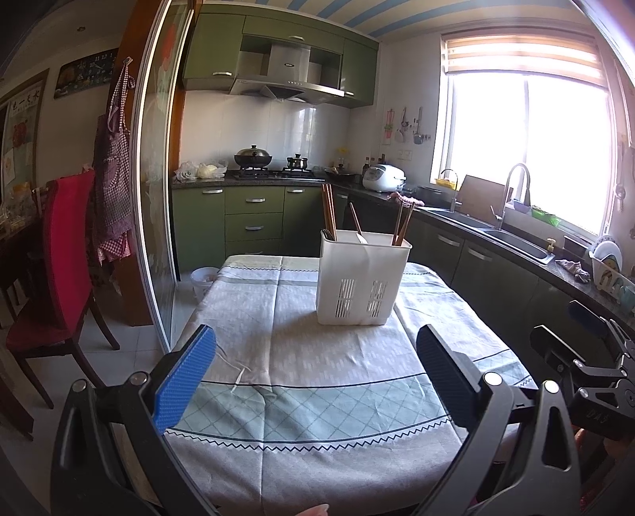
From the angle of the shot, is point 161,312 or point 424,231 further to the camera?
point 424,231

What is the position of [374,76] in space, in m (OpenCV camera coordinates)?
(0.583, -1.826, 1.866)

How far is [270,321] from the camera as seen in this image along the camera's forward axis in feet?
1.362

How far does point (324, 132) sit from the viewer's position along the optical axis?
232.6 cm

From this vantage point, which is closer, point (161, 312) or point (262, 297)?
point (262, 297)

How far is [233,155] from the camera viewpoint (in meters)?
2.035

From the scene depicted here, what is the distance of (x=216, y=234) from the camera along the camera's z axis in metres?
1.757

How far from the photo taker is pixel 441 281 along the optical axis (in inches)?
24.62

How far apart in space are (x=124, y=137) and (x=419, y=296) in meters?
1.308

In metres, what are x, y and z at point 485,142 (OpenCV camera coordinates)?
(1.218, -0.844, 1.291)

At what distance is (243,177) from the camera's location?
5.930ft

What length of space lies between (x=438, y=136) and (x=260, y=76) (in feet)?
4.809

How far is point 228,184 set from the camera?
5.396 feet

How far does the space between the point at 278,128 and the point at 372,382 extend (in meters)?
2.358

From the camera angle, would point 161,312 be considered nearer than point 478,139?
Yes

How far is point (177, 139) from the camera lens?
67.31 inches

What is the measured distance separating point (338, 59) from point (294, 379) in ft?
8.147
